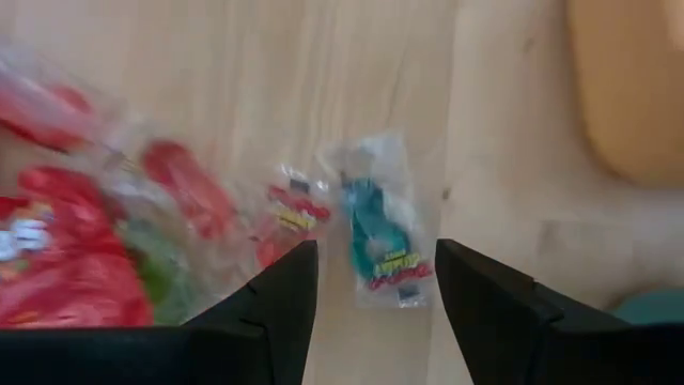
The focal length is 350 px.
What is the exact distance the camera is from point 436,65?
0.524ft

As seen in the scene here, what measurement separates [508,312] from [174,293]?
0.380ft

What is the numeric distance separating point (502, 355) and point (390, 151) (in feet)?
0.324

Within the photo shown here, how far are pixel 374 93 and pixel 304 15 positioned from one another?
0.155ft

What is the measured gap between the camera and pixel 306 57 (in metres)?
0.152

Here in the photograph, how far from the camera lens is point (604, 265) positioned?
0.517 feet

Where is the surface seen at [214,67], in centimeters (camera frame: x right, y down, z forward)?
(-5.4, -5.4, 14.6)

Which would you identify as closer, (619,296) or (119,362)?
(119,362)

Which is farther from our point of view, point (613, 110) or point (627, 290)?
point (627, 290)

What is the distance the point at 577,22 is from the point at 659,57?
49 millimetres

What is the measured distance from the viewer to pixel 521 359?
0.062 metres

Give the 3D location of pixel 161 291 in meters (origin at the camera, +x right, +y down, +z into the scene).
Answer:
(-0.068, 0.036, 0.129)

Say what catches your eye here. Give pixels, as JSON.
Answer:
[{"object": "teal clear-wrapped candy", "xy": [376, 237]}]

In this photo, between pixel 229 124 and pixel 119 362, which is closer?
pixel 119 362

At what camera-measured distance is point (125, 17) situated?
0.144 meters

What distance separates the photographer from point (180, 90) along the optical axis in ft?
0.470

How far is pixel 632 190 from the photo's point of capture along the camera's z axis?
6.44 inches

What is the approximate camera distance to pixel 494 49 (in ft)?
0.539
